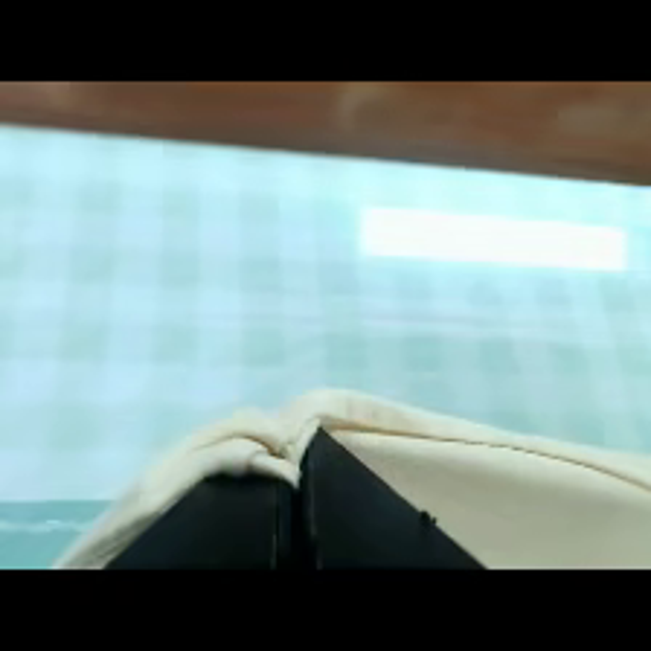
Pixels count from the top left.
The spot at pixel <225, 399> appears at a camera distance of 601 millimeters.
The distance from the camera to the spot at pixel <591, 353> is 703 millimeters.
Straight-line distance, the spot at pixel <544, 376> to the spot at pixel <510, 350>: 42 millimeters.
As the crow flies, the spot at pixel <143, 228> to the spot at pixel <225, 399> is 187 millimeters.
The actual distance between the spot at pixel <347, 164> and the spot at pixel <18, 233> is close to 336 millimeters.
From the viewpoint of this photo, the spot at pixel <544, 376> is 680 millimeters away.
